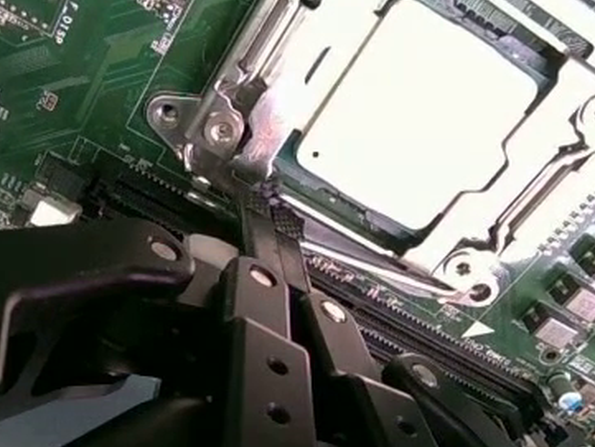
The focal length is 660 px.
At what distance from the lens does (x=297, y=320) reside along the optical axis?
0.125 meters

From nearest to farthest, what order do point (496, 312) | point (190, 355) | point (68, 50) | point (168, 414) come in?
point (168, 414) < point (190, 355) < point (68, 50) < point (496, 312)

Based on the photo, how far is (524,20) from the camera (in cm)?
14.6

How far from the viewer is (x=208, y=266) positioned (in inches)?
5.00

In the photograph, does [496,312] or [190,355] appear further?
[496,312]

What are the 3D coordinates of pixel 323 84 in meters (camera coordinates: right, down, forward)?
(0.005, -0.030, 0.145)

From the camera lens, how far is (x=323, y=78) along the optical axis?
14.4 centimetres

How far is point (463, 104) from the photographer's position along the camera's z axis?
15.0cm

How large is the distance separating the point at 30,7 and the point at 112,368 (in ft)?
0.271

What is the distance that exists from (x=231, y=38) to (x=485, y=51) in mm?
54

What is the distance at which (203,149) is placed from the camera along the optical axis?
0.499 ft

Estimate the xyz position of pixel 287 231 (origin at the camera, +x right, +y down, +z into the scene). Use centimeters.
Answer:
(-0.3, 0.2, 15.1)

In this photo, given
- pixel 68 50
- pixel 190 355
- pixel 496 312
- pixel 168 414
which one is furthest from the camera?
pixel 496 312

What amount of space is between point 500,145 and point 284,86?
51 millimetres

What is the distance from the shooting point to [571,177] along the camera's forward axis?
16.2 centimetres

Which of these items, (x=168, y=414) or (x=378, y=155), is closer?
(x=168, y=414)

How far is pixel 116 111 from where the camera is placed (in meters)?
0.150

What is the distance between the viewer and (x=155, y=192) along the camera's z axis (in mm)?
158

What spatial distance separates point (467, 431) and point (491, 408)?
0.090 m

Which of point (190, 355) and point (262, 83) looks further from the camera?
point (262, 83)

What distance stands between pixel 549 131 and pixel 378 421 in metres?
0.089

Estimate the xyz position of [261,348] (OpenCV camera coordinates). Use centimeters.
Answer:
(-0.5, 1.9, 9.6)

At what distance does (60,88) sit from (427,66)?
8.2cm
